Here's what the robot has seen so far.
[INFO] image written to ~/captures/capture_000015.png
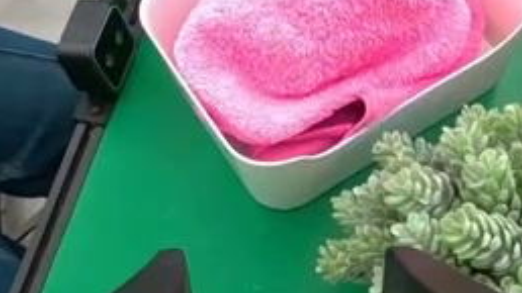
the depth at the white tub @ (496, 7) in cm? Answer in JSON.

{"value_cm": 38.7}

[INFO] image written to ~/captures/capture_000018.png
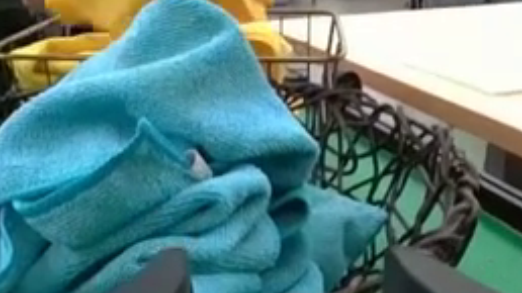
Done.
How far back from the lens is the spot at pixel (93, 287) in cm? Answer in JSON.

{"value_cm": 27.7}

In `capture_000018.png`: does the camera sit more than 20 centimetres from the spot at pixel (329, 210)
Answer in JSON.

{"value": true}

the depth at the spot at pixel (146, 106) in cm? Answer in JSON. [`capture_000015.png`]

{"value_cm": 43.9}

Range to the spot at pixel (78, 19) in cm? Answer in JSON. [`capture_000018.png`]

{"value_cm": 52.1}

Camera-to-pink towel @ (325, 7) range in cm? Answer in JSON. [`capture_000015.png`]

{"value_cm": 33.1}

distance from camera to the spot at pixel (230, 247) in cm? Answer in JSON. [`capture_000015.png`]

{"value_cm": 38.5}

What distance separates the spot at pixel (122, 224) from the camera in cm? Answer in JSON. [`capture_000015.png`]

{"value_cm": 39.9}

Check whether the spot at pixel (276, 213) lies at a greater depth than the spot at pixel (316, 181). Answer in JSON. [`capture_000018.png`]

{"value": false}

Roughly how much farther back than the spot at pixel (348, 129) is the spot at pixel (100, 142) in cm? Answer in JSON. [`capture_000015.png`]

{"value_cm": 8.1}

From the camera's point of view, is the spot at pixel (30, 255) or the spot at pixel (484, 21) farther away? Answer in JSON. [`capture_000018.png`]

{"value": "spot at pixel (484, 21)"}

